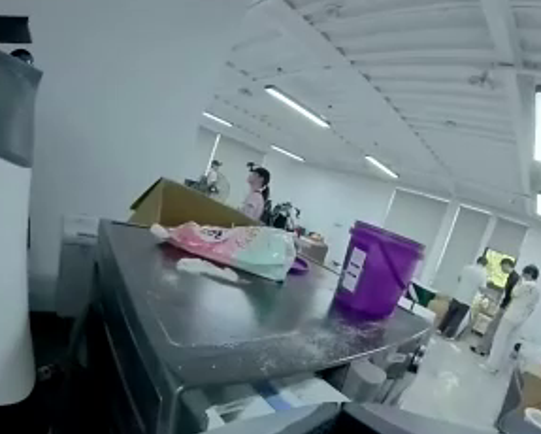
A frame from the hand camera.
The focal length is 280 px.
Input: What's the as-the-crow-flies distance from the spot at (466, 193) to the spot at (270, 46)? Measure in feet. Format: JSON
Output: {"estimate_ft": 10.6}
Input: How far into the scene is the spot at (466, 193), counting from the camera? Measure in feet. Format: JSON
Output: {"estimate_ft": 11.7}
Input: Identify the one closer to the camera: the spot at (376, 0) or the spot at (259, 72). Format: JSON
Output: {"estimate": "spot at (376, 0)"}
Input: Depth of the spot at (264, 48) from the viewer? Measure in feet. Format: JSON
Output: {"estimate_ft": 9.5}
Input: Please identify which of the spot at (487, 119) and the spot at (270, 46) is nearest the camera. Format: JSON
Output: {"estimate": "spot at (487, 119)"}
Input: How far does the camera sit from the spot at (353, 55)? Measure in feet. Format: JSON
Output: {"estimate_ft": 8.2}
